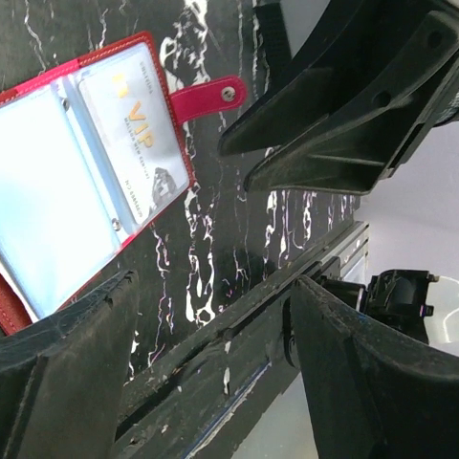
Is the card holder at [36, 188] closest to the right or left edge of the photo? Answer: Left.
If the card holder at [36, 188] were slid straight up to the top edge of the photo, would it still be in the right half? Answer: No.
